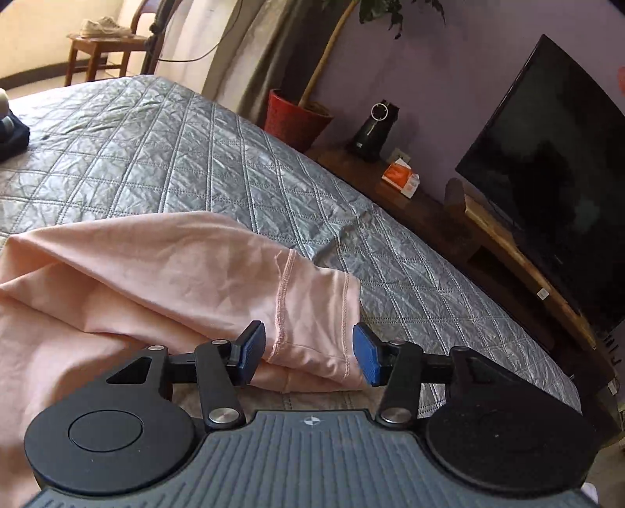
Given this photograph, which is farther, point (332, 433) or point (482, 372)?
point (482, 372)

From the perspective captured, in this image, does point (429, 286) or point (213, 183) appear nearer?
point (213, 183)

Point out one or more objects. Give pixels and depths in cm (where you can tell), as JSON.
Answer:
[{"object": "low wooden bench", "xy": [449, 219]}, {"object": "TV", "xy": [547, 164], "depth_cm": 70.0}, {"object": "pink garment", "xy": [156, 274], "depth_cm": 17.2}]

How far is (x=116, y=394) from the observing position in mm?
55

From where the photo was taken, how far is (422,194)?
1.098 m

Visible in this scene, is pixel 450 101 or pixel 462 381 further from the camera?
pixel 450 101

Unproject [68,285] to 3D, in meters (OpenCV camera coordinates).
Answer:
(-0.161, 0.015, 0.143)

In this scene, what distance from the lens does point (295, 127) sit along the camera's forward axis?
924mm

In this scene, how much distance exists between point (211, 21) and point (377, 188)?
3.123 ft

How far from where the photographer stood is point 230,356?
9.4 centimetres

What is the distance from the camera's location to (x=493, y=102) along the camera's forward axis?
35.51 inches

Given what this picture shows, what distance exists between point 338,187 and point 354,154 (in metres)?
0.690

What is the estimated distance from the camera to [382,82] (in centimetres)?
108.0

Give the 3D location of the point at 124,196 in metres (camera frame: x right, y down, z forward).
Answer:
(-0.192, -0.068, 0.250)

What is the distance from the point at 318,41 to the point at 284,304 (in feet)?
4.258

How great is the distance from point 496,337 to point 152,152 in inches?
21.70

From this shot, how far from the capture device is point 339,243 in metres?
0.351

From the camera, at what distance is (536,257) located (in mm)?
820
